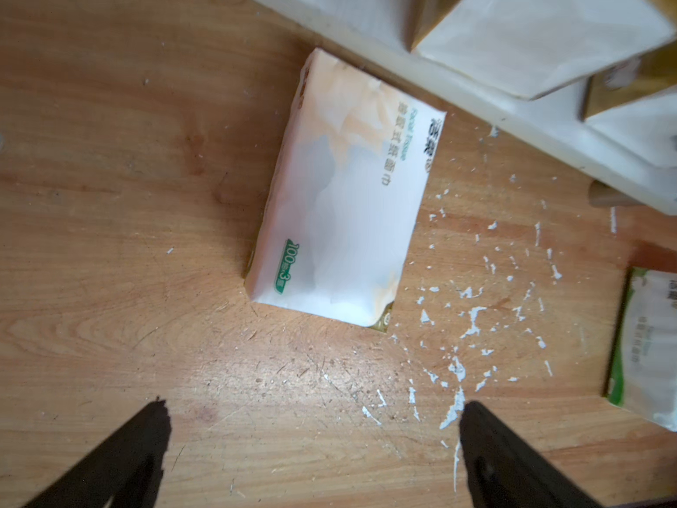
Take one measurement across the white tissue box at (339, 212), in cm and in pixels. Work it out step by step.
Real span ≈ 12.9 cm
Edge pixels: (312, 313), (377, 79)
Apparent span = √((377 − 312)² + (313 − 79)²) = 243 px
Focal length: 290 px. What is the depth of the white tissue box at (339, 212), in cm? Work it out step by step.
Depth = focal length × real span ÷ apparent span = 290 × 12.9 ÷ 243 = 15.4 cm
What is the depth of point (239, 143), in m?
0.199
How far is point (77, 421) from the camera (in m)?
0.183
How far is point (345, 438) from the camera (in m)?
0.233
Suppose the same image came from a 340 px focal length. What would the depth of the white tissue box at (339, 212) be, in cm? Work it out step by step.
Depth = focal length × real span ÷ apparent span = 340 × 12.9 ÷ 243 = 18.0 cm
